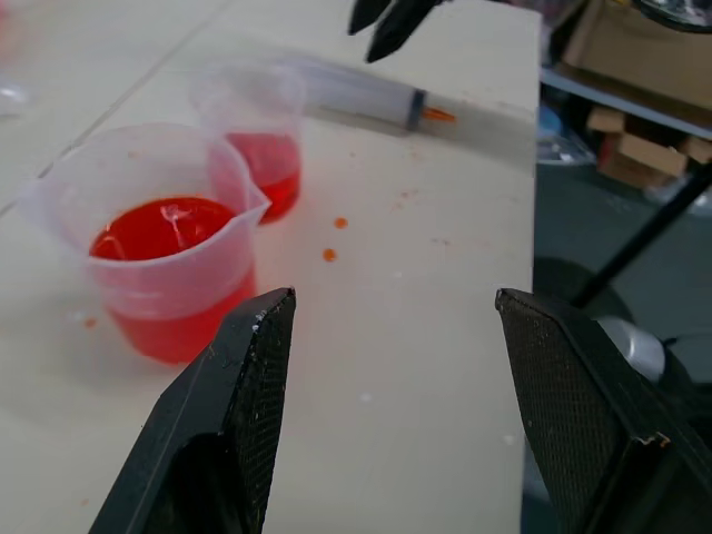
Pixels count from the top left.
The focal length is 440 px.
In three-dimensional space, how far apart are the point at [623, 404] and the point at [502, 183] in cm? No need to be exact. Just the number. Answer: 35
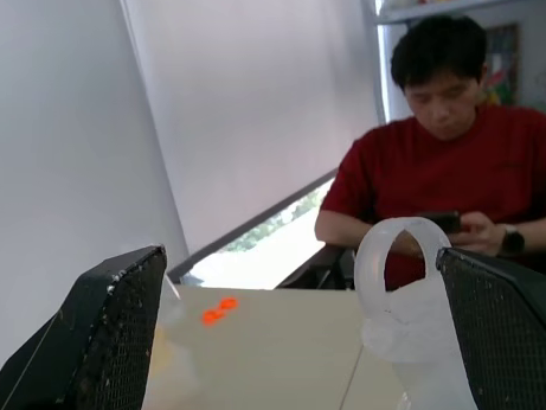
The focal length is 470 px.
In three-dimensional space, how far apart are the point at [534, 370] and the point at [456, 279] in cm? No need to be exact. Just the number. Answer: 3
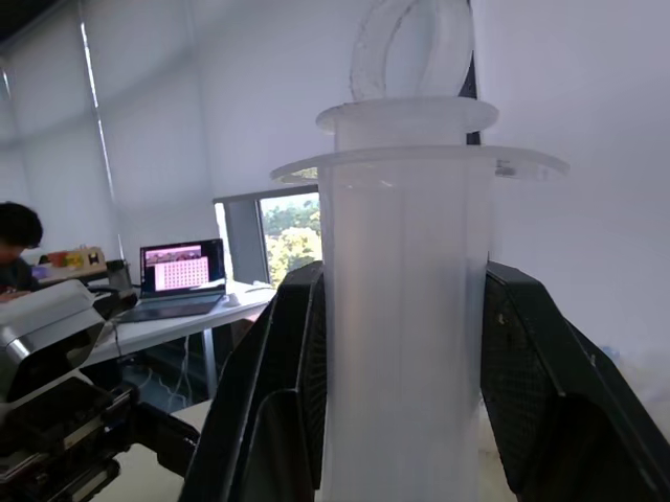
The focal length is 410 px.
In three-dimensional space, how far apart are the point at [486, 154] and the point at [318, 284] in cm? No need to be exact. Just the number. Answer: 4
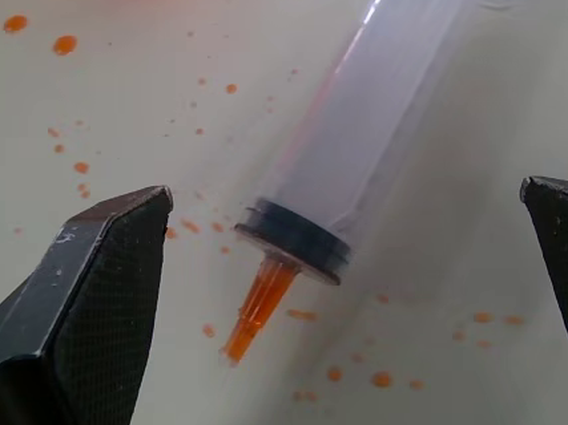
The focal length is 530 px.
In three-dimensional space, how far apart are the point at [407, 348] and the point at [240, 388] in cm? No need to be exact. Just the number. Answer: 5
